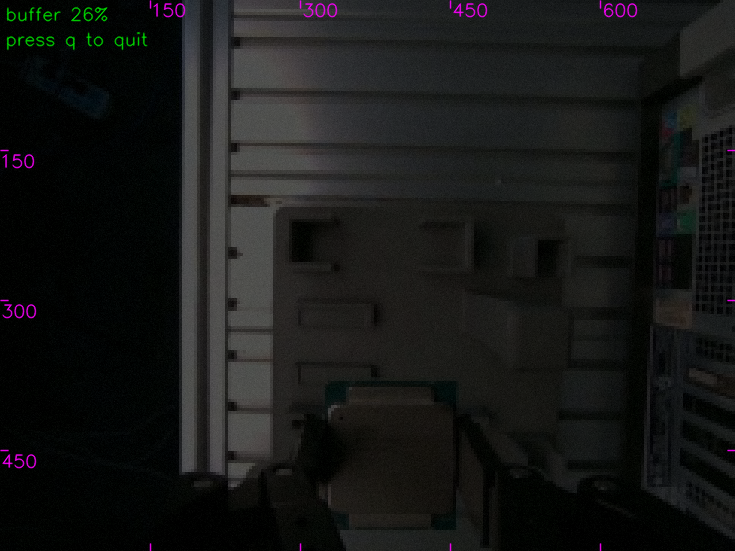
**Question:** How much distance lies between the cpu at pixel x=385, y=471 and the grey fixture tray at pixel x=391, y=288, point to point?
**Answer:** Roughly 19.9cm in a straight line.

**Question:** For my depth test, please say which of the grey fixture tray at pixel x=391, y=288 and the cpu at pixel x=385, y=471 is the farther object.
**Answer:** Looks like the grey fixture tray.

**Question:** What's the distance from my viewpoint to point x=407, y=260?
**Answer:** Its depth is about 33.9cm.

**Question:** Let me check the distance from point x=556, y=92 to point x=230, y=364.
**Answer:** Straight line: 32.3cm.

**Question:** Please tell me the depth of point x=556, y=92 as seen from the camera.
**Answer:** Somewhere near 33.9cm.

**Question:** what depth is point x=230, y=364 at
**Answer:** About 35.2cm from the camera.

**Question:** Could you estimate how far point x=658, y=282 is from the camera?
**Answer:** The camera is 32.4cm from point x=658, y=282.

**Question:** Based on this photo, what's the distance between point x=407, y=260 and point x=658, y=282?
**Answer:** Estimated: 18.1cm.

